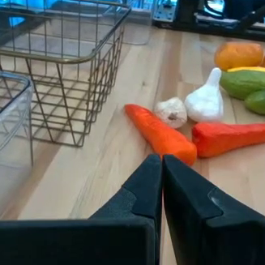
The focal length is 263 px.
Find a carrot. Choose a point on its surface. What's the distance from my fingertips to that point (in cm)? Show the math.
Where the fingertips would meet: pixel (161, 167), depth ≈ 11.0 cm
Carrot: pixel (158, 132), depth ≈ 30.2 cm
Forward = object depth - fingertip depth = 30.2 - 11.0 = 19.2 cm
Right of the fingertips ≈ 1.4 cm
Down from the fingertips ≈ -0.7 cm
Total distance = √(forward² + right² + down²) = √(19.2² + 1.4² + (-0.7)²) = 19.3 cm
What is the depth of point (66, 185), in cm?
26.9
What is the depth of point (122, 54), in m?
0.543
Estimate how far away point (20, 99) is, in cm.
21.2
